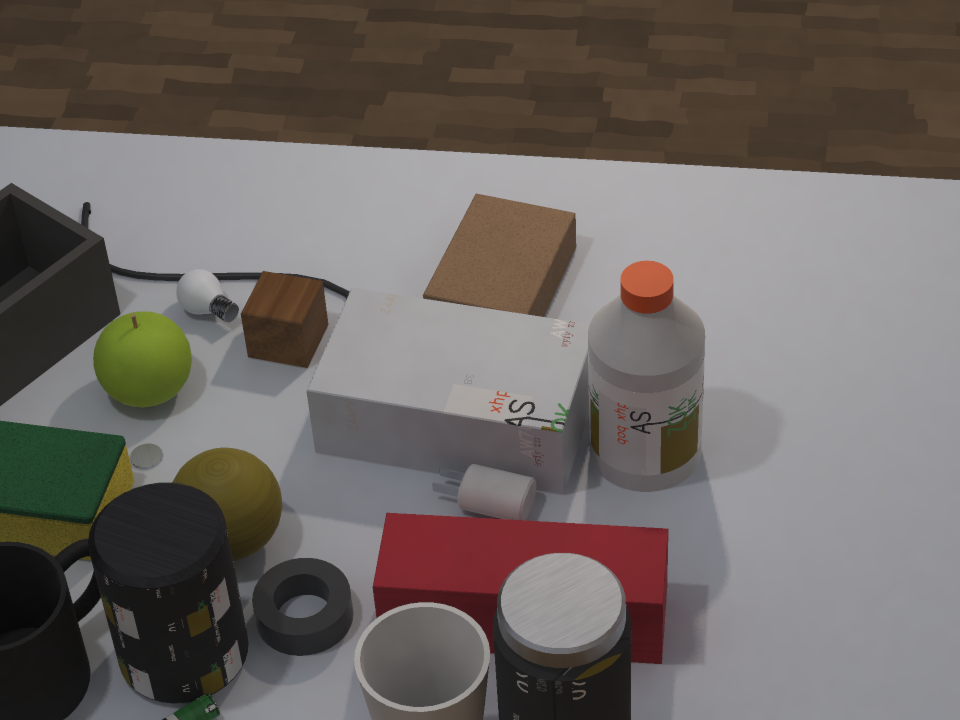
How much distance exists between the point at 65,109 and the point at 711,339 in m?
1.488

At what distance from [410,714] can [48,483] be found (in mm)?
310

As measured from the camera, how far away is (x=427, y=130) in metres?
2.690

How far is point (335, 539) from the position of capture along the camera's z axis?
134.1cm

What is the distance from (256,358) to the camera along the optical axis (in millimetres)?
1449

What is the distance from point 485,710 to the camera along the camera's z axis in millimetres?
1249

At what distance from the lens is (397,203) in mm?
1550

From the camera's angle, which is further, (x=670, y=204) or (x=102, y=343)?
(x=670, y=204)

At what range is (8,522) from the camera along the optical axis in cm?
132.5

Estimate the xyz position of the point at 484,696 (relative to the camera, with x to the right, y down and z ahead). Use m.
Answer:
(0.002, 0.174, 1.166)

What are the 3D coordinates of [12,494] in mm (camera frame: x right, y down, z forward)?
(-274, 79, 1323)

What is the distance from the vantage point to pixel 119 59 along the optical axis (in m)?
2.814

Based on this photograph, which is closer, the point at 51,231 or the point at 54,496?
the point at 54,496

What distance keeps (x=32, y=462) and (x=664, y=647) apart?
389mm

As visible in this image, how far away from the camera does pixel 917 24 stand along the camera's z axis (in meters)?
2.791

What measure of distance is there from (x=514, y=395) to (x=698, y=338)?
118 mm

